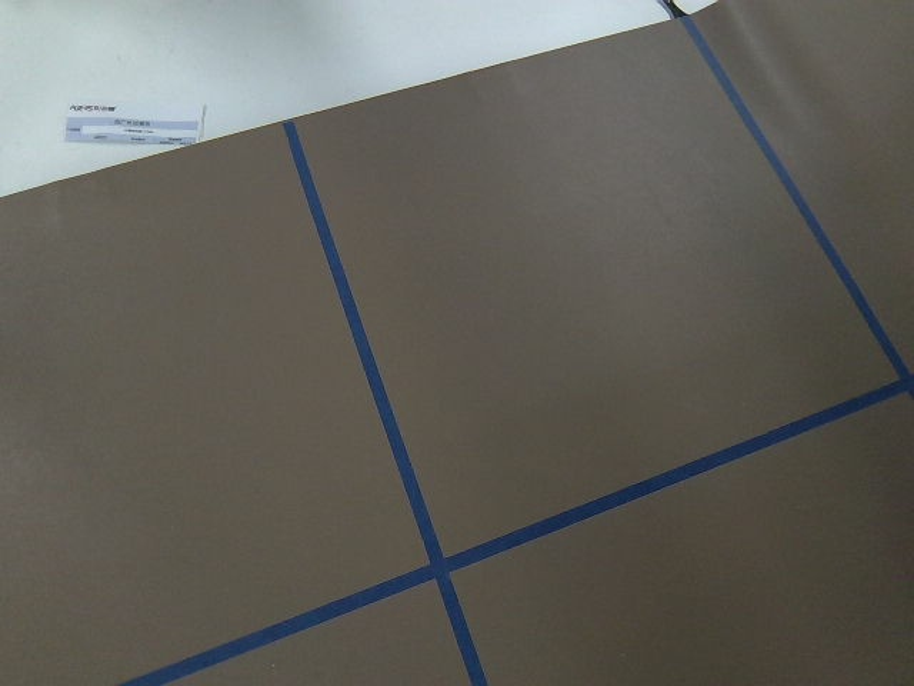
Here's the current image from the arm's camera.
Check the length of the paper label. 14.1 centimetres
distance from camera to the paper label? 69.4 centimetres
